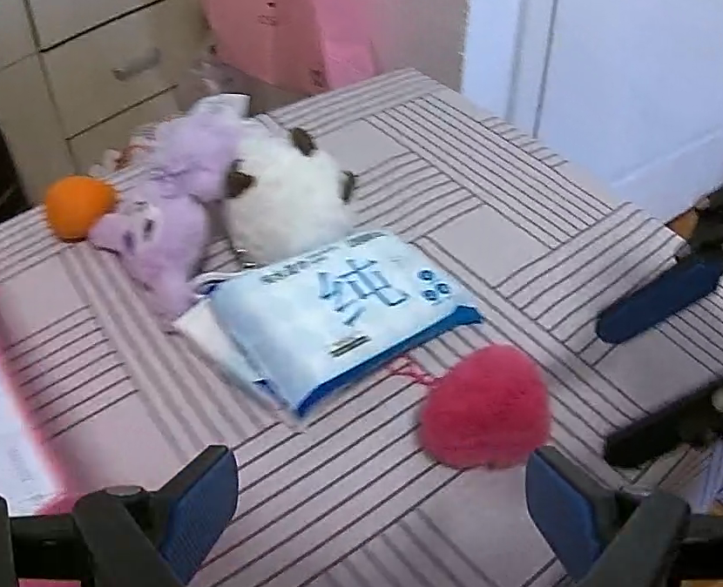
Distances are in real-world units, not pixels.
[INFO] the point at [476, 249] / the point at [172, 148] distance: 19 centimetres.
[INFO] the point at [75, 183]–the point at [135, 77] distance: 87 centimetres.
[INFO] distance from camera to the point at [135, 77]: 115 centimetres.
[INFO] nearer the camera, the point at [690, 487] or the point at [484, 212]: The point at [690, 487].
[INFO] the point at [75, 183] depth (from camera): 39 centimetres.
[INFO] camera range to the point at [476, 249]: 40 centimetres.
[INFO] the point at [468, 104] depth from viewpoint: 53 centimetres.
